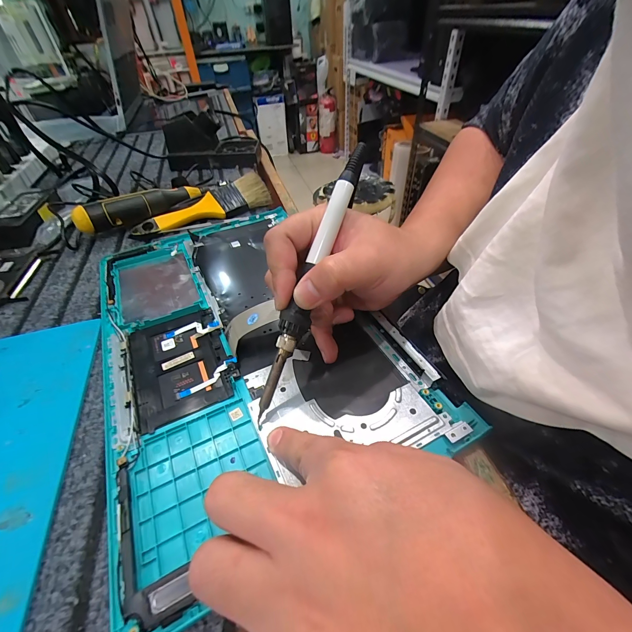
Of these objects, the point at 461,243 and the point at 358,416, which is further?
the point at 461,243

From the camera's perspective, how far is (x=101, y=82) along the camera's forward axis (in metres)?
0.932

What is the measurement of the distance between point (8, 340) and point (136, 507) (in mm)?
218

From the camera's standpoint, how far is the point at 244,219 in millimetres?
416

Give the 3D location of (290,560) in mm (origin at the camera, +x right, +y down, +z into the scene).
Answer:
(-9, 83, 105)

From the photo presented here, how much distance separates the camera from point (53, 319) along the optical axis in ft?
0.987

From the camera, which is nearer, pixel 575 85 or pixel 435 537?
pixel 435 537

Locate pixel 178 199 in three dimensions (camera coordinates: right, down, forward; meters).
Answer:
(-0.197, -0.167, 0.440)

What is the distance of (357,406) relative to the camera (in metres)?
0.221

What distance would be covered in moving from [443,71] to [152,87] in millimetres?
1332

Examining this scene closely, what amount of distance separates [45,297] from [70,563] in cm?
26.8

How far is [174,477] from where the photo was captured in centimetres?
19.1

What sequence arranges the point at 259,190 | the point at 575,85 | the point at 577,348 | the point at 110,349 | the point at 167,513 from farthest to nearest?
the point at 259,190, the point at 110,349, the point at 575,85, the point at 167,513, the point at 577,348

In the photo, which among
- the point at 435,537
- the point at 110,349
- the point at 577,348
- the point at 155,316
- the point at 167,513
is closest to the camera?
the point at 435,537

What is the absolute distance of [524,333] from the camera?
0.637 feet

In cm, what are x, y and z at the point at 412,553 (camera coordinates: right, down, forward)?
(2.9, 7.1, 9.2)

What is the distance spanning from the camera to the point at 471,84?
1.191 metres

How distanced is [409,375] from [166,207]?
1.296ft

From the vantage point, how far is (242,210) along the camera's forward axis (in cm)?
43.1

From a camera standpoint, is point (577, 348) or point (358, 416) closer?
point (577, 348)

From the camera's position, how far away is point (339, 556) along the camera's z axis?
9.8 cm

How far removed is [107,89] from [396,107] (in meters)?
1.610
